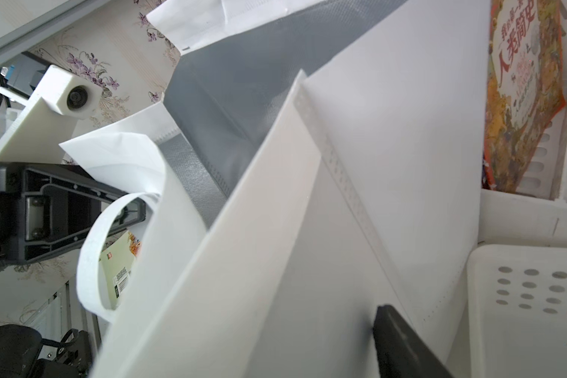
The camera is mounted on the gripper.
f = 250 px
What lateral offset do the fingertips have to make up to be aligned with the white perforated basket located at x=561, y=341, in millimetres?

right 205 millimetres

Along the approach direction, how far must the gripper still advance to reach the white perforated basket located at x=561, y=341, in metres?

0.059 metres

